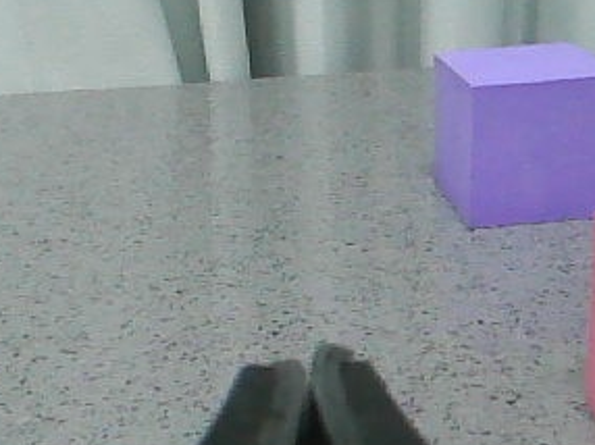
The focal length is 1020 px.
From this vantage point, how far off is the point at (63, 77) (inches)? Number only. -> 25.5
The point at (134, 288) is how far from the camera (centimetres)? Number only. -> 37.6
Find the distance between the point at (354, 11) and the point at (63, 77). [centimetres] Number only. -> 19.4
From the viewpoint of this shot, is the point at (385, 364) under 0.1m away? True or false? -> false
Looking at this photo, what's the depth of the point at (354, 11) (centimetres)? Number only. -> 67.1
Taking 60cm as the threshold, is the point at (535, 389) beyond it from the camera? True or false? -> false
